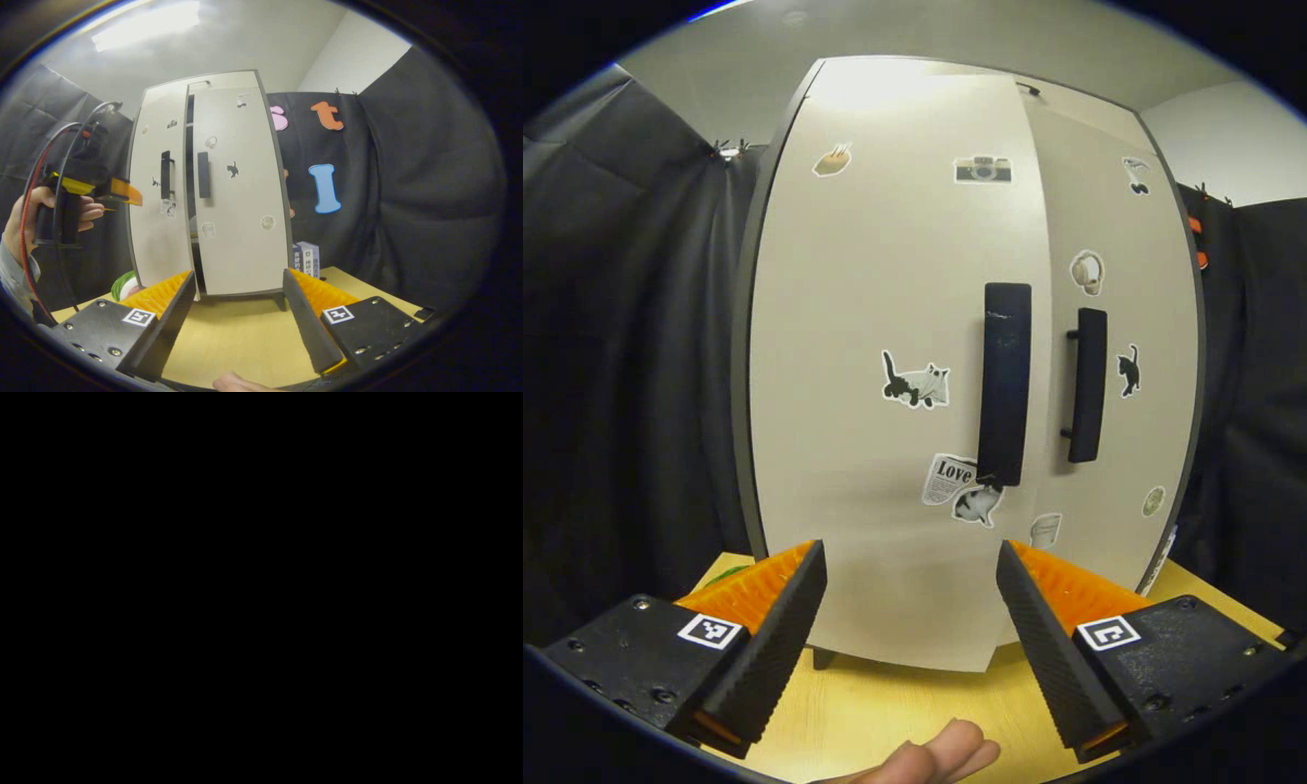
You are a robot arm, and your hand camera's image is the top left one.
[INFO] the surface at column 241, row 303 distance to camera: 43.8 cm
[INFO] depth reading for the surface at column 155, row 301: 6.7 cm
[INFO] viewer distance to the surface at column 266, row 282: 36.8 cm
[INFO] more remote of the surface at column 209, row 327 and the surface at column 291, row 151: the surface at column 291, row 151
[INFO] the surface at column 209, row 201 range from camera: 39.5 cm
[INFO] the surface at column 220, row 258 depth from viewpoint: 37.1 cm
